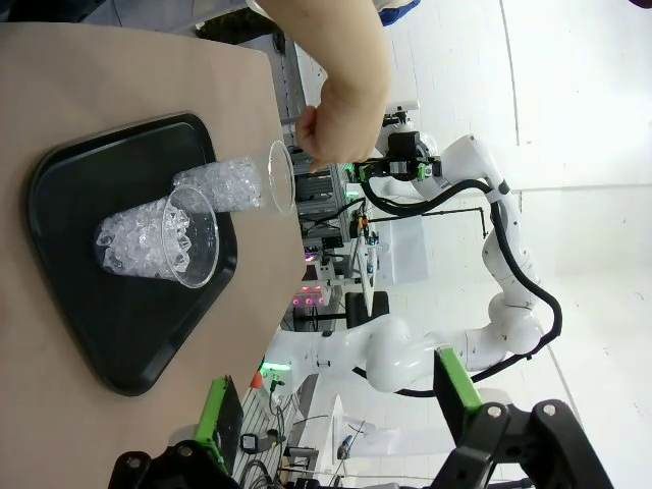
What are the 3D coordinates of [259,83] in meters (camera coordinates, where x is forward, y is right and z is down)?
(0.728, -0.167, -0.403)

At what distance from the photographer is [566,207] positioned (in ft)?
10.814

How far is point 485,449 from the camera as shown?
0.091 metres

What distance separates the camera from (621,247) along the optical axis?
10.690 ft

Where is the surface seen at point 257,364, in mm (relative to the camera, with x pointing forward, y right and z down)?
(724, -160, 202)

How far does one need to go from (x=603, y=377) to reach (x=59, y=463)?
3.201 meters

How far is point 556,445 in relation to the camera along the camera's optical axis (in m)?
0.088

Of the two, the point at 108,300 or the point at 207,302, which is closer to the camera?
the point at 108,300

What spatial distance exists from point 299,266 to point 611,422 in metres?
2.483

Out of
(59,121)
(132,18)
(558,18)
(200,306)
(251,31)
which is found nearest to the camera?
(59,121)

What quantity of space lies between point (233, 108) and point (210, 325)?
0.389 m

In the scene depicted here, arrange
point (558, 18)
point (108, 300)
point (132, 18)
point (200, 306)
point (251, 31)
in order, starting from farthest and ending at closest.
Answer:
point (558, 18)
point (251, 31)
point (132, 18)
point (200, 306)
point (108, 300)

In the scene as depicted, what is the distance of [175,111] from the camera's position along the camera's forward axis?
444 mm

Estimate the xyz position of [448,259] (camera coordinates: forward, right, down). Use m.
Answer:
(4.234, 1.358, -0.080)

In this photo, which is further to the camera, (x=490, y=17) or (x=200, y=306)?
(x=490, y=17)

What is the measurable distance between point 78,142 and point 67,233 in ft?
0.281

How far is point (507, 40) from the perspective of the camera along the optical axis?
110.26 inches

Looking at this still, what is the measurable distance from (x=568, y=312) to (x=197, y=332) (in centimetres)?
358.8

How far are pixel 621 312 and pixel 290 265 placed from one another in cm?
344.7

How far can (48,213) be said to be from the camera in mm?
249

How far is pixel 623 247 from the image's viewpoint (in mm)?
3250

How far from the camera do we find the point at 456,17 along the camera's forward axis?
9.480ft
